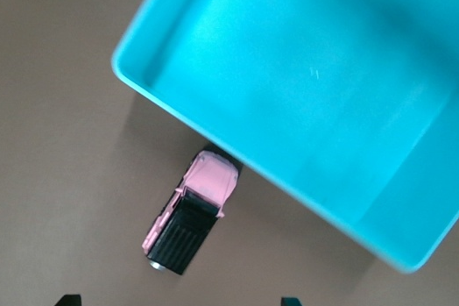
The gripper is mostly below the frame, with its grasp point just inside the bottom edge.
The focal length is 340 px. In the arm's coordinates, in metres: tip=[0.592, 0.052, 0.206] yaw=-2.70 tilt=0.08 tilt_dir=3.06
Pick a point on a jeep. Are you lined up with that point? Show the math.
Jeep: pixel (188, 215)
Where the gripper would land: (181, 213)
Offset right in the picture ~ 0.008 m
Offset up in the picture ~ -0.003 m
Picture right, in the arm's axes = (cos(yaw), sin(yaw)) = (cos(-2.70), sin(-2.70)) = (-0.904, -0.427)
Picture up, in the arm's axes = (-sin(yaw), cos(yaw)) = (0.427, -0.904)
Move = offset right * picture right + offset up * picture up = 0.008 * (-0.904, -0.427) + (-0.003) * (0.427, -0.904) = (-0.009, -0.001) m
New position = tip + move = (0.592, 0.052) + (-0.009, -0.001) = (0.583, 0.051) m
Length of the move = sqrt((-0.009)**2 + (-0.001)**2) = 0.009 m
Lined up (within 0.02 m)? 0.009 < 0.02, so yes
